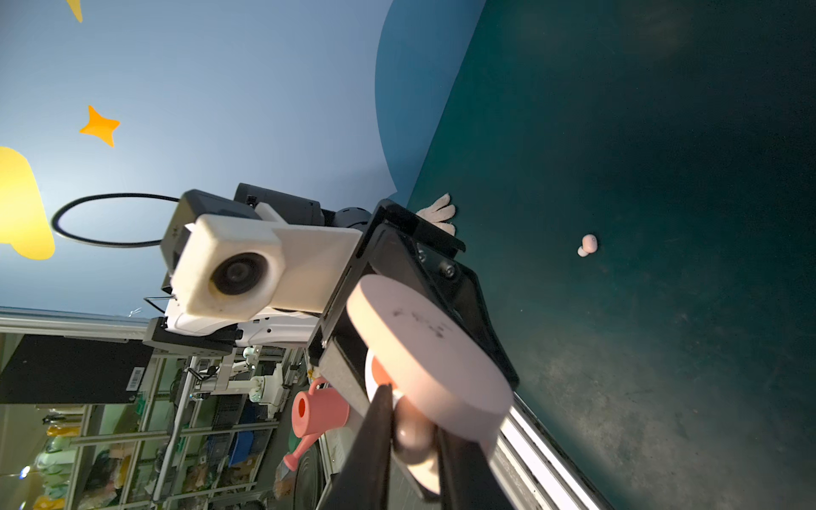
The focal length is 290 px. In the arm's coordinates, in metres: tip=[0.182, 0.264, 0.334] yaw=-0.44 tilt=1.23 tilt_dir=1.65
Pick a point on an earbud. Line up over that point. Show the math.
Earbud: pixel (410, 434)
Spot straight below the gripper: (692, 393)
Error right in the picture ≈ 0.014 m, ignoring height (the point only appears left of the landing spot because of the viewpoint)
Error up in the picture ≈ -0.008 m
Picture right, in the arm's axes = (cos(yaw), sin(yaw)) = (cos(-0.44), sin(-0.44)) = (0.905, -0.426)
Picture up, in the arm's axes = (-sin(yaw), cos(yaw)) = (0.426, 0.905)
Move = error right × picture right + error up × picture up = 0.014 × (0.905, -0.426) + (-0.008) × (0.426, 0.905) = (0.009, -0.013) m
New position = tip + move = (0.182, 0.264) + (0.009, -0.013) = (0.191, 0.251) m
Distance to move = √(0.009² + (-0.013)²) = 0.016 m
Lined up before moving (within 0.02 m)? 0.016 < 0.02, so yes
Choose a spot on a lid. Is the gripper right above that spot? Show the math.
Lid: pixel (424, 353)
Spot straight below the gripper: (692, 393)
Error right in the picture ≈ 0.026 m, ignoring height (the point only appears left of the landing spot because of the viewpoint)
Error up in the picture ≈ 0.009 m
Picture right, in the arm's axes = (cos(yaw), sin(yaw)) = (cos(-0.44), sin(-0.44)) = (0.905, -0.426)
Picture up, in the arm's axes = (-sin(yaw), cos(yaw)) = (0.426, 0.905)
Move = error right × picture right + error up × picture up = 0.026 × (0.905, -0.426) + 0.009 × (0.426, 0.905) = (0.027, -0.003) m
New position = tip + move = (0.182, 0.264) + (0.027, -0.003) = (0.209, 0.261) m
Distance to move = √(0.027² + (-0.003)²) = 0.027 m
Lined up (within 0.02 m)? 0.027 ≥ 0.02, so no
